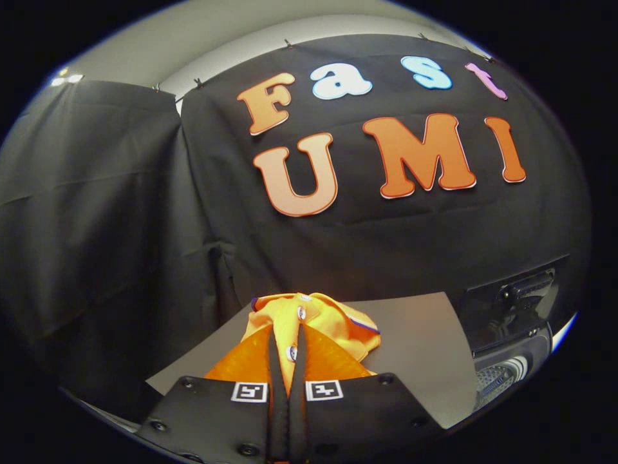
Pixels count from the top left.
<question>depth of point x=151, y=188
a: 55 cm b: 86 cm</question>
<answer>a</answer>
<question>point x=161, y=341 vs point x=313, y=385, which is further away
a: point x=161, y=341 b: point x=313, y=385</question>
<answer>a</answer>
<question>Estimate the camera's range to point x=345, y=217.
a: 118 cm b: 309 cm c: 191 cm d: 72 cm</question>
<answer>d</answer>
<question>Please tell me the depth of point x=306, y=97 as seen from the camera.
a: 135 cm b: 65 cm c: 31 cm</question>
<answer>b</answer>
